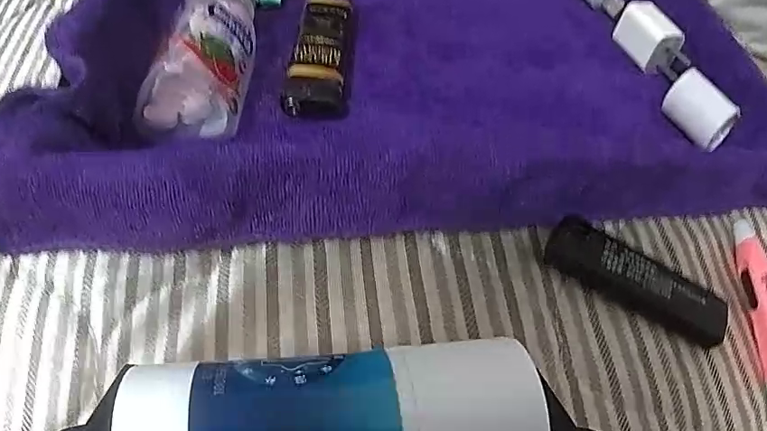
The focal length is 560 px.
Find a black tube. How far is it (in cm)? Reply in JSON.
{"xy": [633, 280], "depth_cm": 17.5}
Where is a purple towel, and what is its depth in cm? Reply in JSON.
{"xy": [430, 145], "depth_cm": 16.7}
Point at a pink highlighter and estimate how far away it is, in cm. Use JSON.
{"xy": [766, 325], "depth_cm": 16.8}
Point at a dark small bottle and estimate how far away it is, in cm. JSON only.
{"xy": [319, 45], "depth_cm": 22.6}
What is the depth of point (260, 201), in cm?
16.7
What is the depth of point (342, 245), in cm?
18.8
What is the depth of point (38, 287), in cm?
17.2
